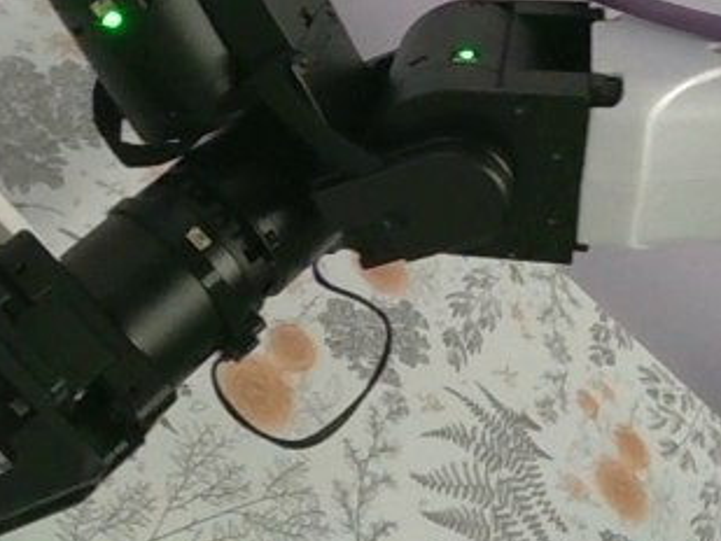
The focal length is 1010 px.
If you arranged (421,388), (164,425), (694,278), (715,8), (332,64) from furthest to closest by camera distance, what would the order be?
(694,278) → (715,8) → (421,388) → (164,425) → (332,64)

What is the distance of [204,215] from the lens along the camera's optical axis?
12.14 inches

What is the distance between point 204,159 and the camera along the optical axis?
31.8 cm

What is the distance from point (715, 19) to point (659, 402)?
443 millimetres

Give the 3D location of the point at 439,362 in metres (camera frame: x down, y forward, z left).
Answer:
(0.052, 0.584, -0.044)

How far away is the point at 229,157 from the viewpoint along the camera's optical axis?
1.040 ft

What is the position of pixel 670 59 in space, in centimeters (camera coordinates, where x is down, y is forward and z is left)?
(-6.0, 29.0, -8.8)

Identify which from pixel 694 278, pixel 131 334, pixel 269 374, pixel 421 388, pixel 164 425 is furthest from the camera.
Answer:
pixel 694 278

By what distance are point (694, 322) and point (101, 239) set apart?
58.4 centimetres

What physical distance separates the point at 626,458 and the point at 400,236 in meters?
0.39

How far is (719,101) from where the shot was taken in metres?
0.28

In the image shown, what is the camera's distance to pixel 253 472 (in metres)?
0.46

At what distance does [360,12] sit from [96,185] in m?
0.33

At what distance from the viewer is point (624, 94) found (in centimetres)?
28.2

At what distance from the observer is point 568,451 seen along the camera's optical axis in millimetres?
607

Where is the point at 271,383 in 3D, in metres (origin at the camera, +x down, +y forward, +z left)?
(0.055, 0.497, 0.044)

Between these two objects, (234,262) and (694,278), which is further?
(694,278)

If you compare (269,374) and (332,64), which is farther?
(269,374)

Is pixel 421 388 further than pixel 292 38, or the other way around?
pixel 421 388

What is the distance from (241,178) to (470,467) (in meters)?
0.28

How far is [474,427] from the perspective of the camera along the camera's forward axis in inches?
22.41

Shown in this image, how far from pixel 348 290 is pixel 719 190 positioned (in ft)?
1.00

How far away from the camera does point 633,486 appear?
0.63 metres
